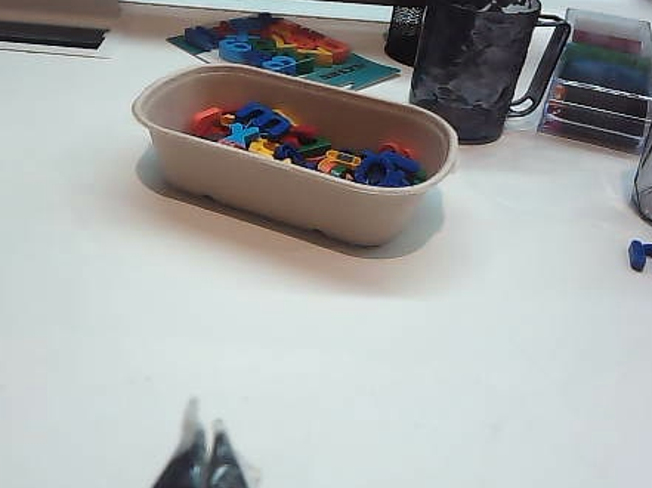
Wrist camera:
- Moving forward 13cm along where it's aimed, does the hand stay short of the beige tray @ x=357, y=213?
- yep
- Left or right of the claw is the beige tray?
- right
